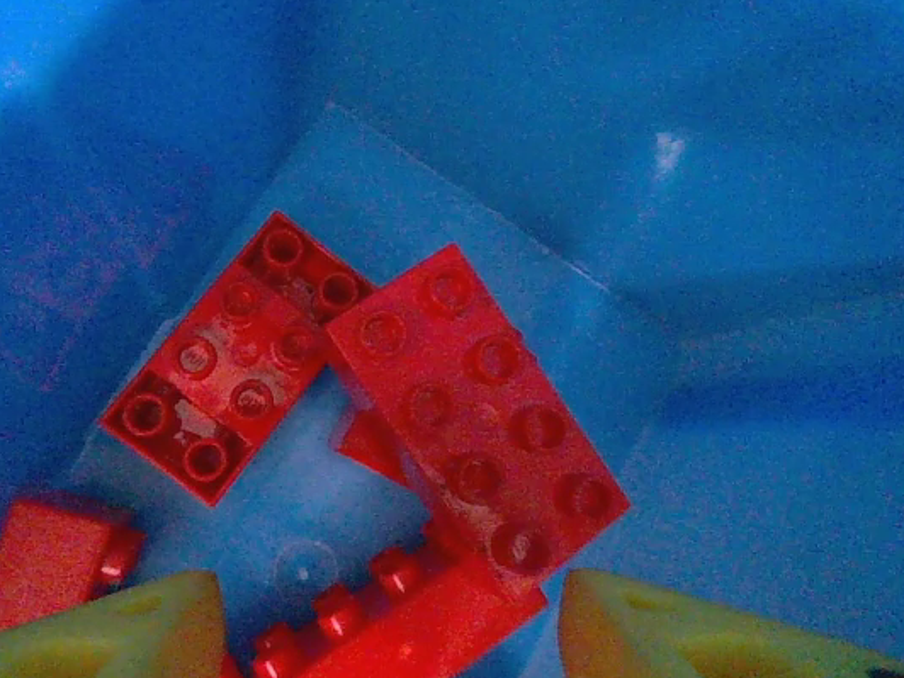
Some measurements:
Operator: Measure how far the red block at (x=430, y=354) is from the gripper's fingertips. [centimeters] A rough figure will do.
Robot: 5
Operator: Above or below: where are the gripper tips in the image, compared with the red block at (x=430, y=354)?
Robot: below
